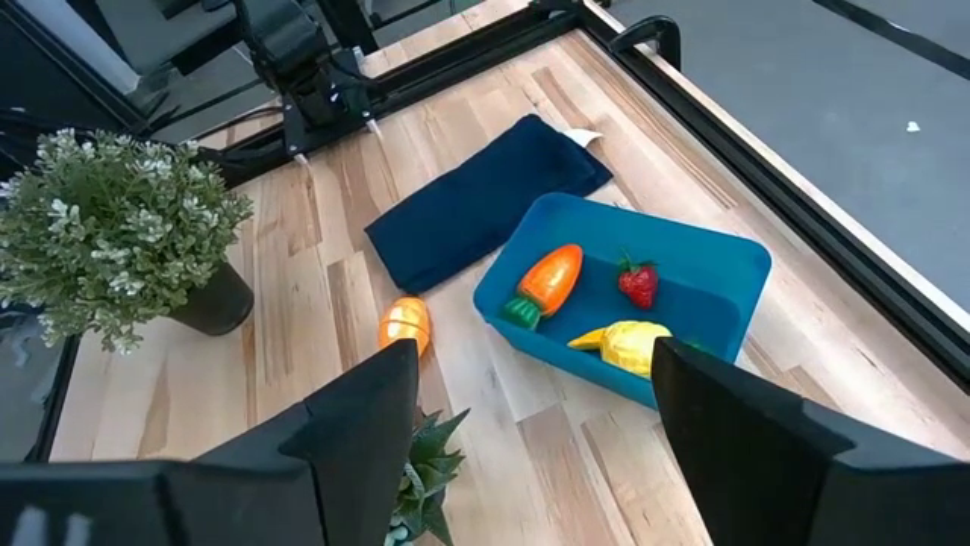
Operator: A hand reaching in from which edge of the photo is more likely to knock the small strawberry at pixel (637, 284), left or right?
Robot: Right
Operator: Which side of the small strawberry at pixel (637, 284) is its near side to the gripper, left or right, as the camera sees it?
Robot: Left
